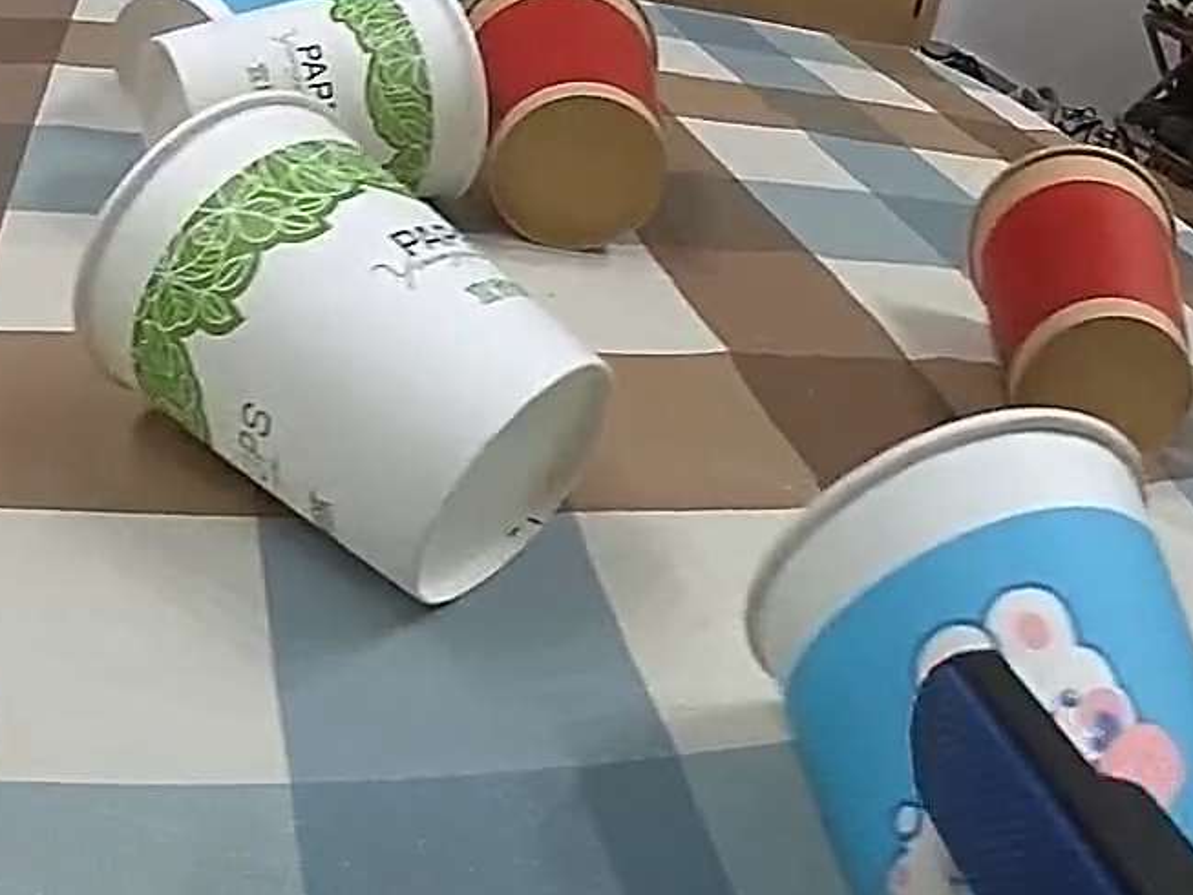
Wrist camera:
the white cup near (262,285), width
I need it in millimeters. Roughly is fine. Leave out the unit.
65

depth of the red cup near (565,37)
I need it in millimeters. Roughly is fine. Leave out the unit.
382

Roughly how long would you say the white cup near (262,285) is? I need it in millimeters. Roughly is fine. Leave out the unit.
115

